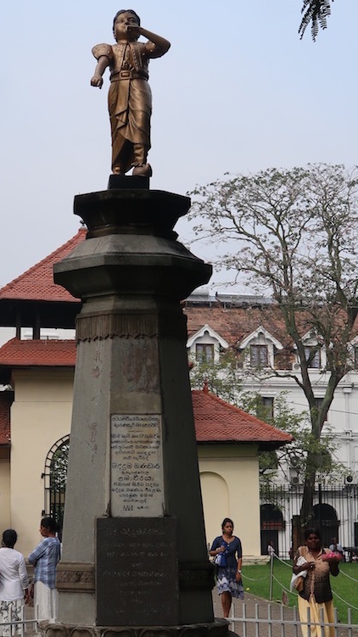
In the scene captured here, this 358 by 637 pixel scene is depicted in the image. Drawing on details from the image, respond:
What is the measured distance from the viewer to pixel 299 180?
4214 centimetres

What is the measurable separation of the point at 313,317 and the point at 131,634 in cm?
3578

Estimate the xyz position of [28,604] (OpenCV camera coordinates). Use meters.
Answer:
(-1.84, 3.50, 14.29)

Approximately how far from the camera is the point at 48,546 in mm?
12618

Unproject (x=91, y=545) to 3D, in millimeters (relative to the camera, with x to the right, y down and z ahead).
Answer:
(-597, 1545, 7946)

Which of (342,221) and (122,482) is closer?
(122,482)

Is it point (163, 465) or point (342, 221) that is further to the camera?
point (342, 221)

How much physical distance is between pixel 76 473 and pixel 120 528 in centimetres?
62

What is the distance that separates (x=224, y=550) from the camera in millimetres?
14735

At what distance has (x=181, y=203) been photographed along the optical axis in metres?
8.78

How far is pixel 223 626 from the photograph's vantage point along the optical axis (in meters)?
7.97

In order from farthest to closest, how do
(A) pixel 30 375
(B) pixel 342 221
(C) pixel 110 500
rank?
(B) pixel 342 221
(A) pixel 30 375
(C) pixel 110 500

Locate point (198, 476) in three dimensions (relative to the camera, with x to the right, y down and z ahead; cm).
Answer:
(14, 114, 844)

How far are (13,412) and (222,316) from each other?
30840 mm

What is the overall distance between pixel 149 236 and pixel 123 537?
2179mm

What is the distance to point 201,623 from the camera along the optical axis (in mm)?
7925

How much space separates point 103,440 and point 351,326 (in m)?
35.4

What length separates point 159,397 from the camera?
8.11 m

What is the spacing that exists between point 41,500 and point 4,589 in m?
22.7

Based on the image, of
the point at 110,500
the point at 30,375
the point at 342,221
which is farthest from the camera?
the point at 342,221

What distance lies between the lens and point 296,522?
45.5m

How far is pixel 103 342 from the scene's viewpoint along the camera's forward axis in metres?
8.23

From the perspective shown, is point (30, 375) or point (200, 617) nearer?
point (200, 617)
